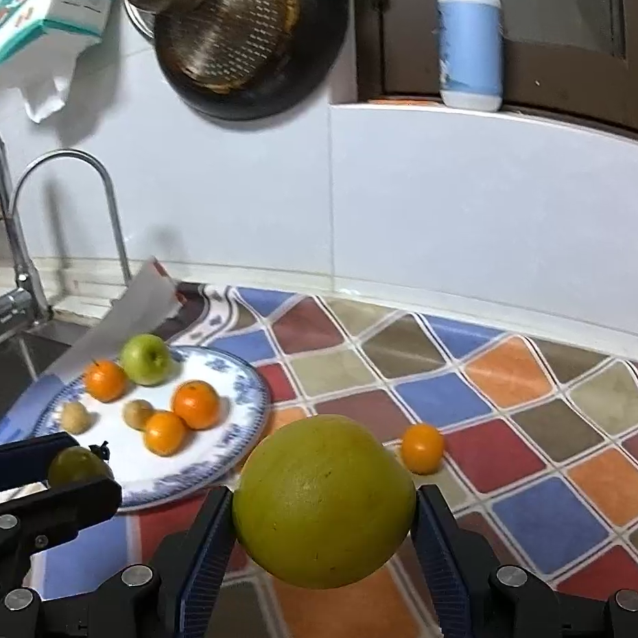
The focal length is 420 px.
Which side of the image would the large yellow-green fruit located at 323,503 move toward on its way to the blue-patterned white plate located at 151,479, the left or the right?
left
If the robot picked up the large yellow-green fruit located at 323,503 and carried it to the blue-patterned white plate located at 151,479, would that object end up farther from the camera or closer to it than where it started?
farther
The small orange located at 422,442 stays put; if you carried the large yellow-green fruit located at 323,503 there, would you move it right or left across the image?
right
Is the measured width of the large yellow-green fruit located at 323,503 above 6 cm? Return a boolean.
false
